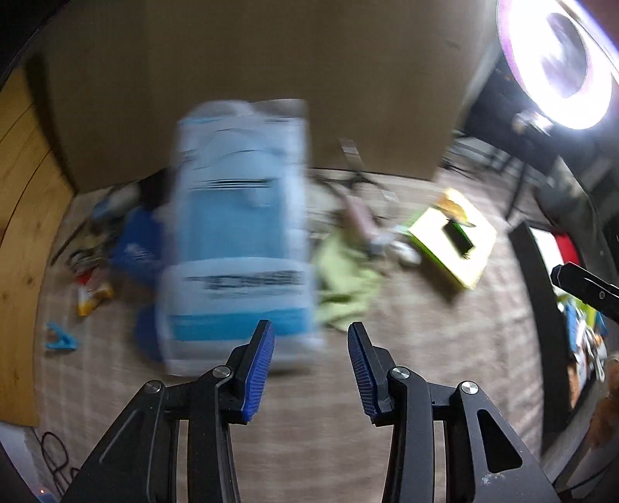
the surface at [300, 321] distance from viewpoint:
18.4 cm.
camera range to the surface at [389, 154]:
28.0 cm.
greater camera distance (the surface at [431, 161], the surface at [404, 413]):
The surface at [431, 161].
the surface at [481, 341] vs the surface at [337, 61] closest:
The surface at [337, 61].
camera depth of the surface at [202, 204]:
17.7 cm.
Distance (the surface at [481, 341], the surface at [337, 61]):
35.5 cm.
